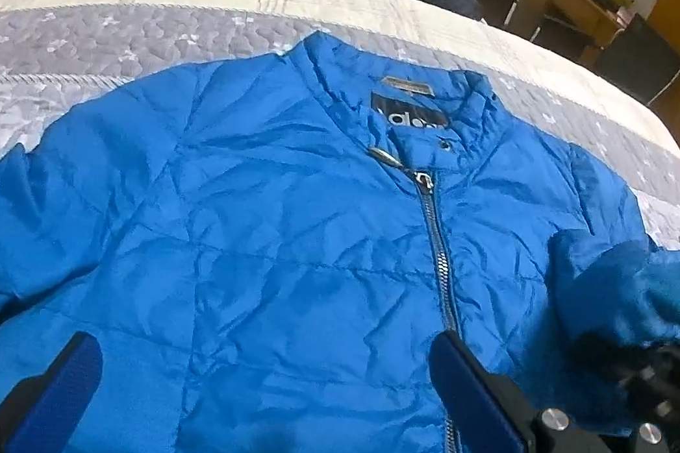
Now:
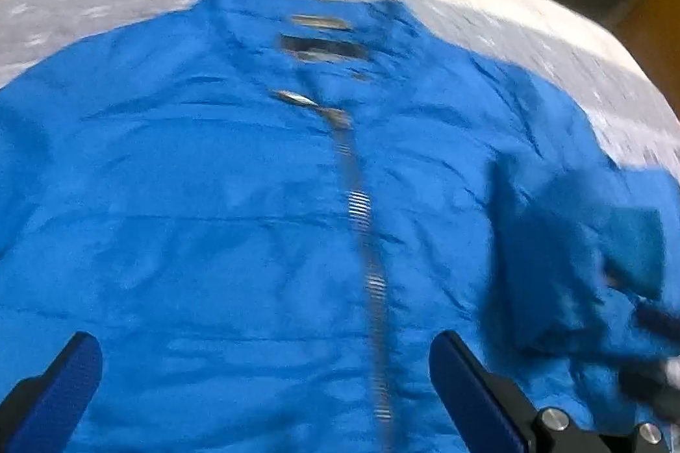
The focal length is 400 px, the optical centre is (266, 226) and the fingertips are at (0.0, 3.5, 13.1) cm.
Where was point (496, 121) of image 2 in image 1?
[558, 198]
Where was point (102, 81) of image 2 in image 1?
[202, 112]
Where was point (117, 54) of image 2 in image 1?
[216, 87]
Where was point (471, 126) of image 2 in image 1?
[537, 202]
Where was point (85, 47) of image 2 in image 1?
[183, 73]
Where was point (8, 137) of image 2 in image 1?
[103, 150]
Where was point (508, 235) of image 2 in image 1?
[564, 304]
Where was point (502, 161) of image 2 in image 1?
[561, 236]
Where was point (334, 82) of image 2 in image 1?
[420, 147]
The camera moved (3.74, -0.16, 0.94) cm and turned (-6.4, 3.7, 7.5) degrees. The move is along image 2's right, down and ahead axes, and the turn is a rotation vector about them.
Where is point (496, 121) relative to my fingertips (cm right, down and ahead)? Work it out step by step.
Match in image 1: (558, 198)
Lens distortion: too large to triangulate
Depth by eye ≈ 25.2 cm
Right of the camera ≈ 16.9 cm
Down from the camera ≈ -7.8 cm
From the fingertips = (right, down, depth) - fingertips = (16.9, -7.8, 25.2) - (0.0, 3.5, 13.1) = (16.9, -11.3, 12.1) cm
Would the fingertips close on that exact spot? no
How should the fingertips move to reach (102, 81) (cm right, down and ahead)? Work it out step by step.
Match in image 1: (202, 112)
Lens distortion: too large to triangulate
Depth by eye ≈ 22.9 cm
Right of the camera ≈ -10.5 cm
Down from the camera ≈ -9.3 cm
From the fingertips = (right, down, depth) - fingertips = (-10.5, -9.3, 22.9) - (0.0, 3.5, 13.1) = (-10.5, -12.8, 9.8) cm
Would the fingertips close on that exact spot? no
